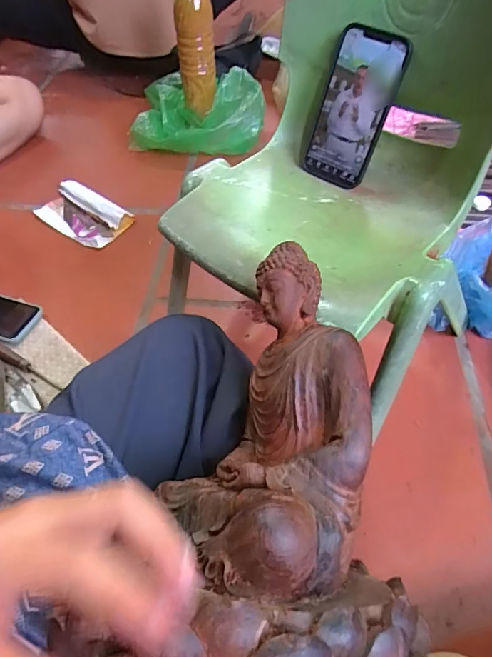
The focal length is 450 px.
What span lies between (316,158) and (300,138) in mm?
35

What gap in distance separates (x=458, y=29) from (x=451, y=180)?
0.142m

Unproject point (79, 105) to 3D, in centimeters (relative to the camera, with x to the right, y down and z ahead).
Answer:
(-45.4, -60.8, 122.3)

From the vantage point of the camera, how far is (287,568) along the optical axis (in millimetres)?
229

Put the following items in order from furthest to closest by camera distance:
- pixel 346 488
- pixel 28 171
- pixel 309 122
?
pixel 28 171 > pixel 309 122 > pixel 346 488

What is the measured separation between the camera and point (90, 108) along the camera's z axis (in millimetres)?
1204

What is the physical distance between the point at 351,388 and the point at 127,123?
104.8cm

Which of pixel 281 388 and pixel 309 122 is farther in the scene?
pixel 309 122

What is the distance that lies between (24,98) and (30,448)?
95.0 centimetres

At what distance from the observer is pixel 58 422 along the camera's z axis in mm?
369

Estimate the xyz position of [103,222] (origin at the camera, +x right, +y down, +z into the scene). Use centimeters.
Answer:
(-28.4, -21.1, 89.4)

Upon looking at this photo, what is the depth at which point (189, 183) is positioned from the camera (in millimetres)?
528

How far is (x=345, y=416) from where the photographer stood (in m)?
0.304

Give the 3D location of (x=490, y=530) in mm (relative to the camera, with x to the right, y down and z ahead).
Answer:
(286, 236, 525)

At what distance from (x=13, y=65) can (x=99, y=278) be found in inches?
41.93

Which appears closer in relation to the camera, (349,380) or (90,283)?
(349,380)

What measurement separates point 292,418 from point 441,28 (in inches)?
16.03

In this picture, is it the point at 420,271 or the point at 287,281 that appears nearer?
the point at 287,281

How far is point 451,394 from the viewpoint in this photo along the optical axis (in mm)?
627

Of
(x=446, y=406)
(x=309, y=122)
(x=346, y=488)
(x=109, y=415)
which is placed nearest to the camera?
(x=346, y=488)

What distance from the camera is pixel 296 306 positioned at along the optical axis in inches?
14.50

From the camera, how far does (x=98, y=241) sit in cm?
85.6

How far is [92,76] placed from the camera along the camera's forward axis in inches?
50.54
